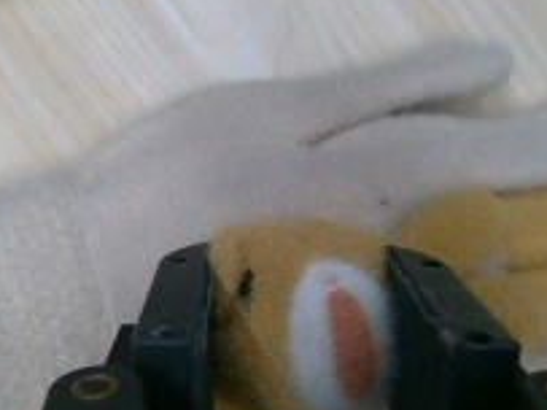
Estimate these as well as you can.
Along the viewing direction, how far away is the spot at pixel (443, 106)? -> Depth: 15.0 centimetres.
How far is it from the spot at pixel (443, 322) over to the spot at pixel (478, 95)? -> 10.2 centimetres or so.
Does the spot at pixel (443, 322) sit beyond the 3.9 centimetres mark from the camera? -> Yes
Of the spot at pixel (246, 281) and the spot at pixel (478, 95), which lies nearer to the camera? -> Should be the spot at pixel (246, 281).
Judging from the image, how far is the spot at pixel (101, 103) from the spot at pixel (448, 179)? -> Around 8.5 centimetres.
